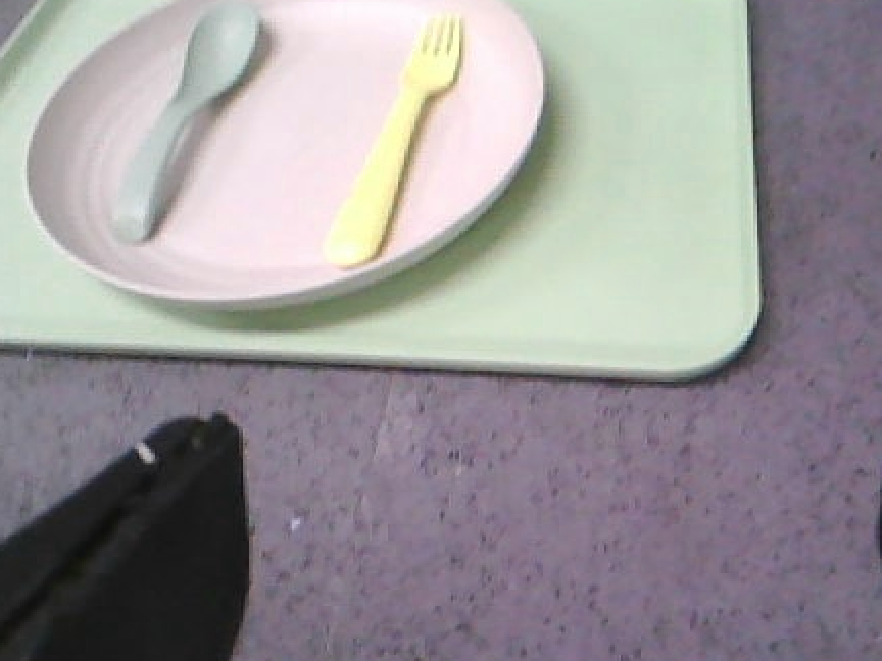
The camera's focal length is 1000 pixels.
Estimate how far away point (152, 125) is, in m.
0.484
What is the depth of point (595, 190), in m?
0.426
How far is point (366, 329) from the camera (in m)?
0.387
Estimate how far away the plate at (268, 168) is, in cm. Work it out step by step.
Physical size ≈ 21.8 cm
Opposite edges: (29, 200), (542, 72)
Size in pixels = √((542 - 29)² + (200 - 72)²) = 529 px
Depth = focal length × physical size / size in pixels = 1000 × 21.8 / 529 = 41.2 cm
